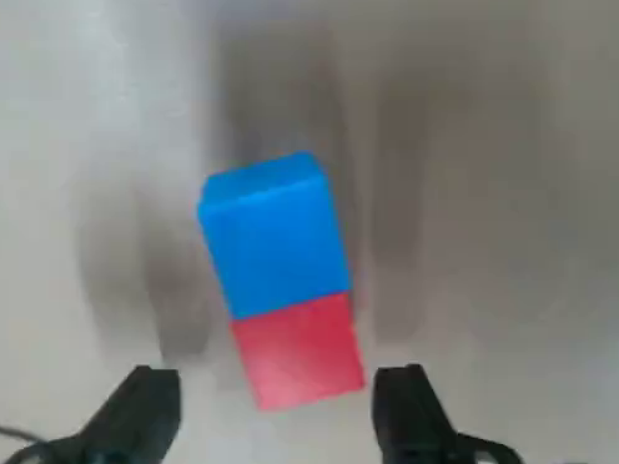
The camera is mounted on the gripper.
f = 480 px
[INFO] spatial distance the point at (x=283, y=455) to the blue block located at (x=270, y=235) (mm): 121
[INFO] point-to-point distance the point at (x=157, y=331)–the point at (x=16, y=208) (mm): 63
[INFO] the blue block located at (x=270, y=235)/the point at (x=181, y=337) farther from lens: point at (x=181, y=337)
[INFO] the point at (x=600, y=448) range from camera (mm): 220
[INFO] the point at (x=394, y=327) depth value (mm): 186
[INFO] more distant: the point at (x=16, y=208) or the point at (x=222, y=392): point at (x=222, y=392)
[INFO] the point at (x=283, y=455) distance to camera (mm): 205
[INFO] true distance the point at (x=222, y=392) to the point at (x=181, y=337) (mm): 29
